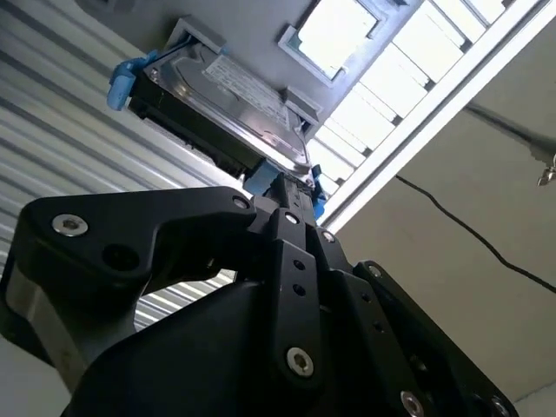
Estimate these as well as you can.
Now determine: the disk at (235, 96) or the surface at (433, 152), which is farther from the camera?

The surface at (433, 152).

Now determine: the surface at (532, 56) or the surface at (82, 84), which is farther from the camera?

The surface at (532, 56).

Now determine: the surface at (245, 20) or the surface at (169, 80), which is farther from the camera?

The surface at (245, 20).

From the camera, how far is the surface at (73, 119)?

Roughly 31.3cm.

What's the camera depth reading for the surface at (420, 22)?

Roughly 27.2cm.

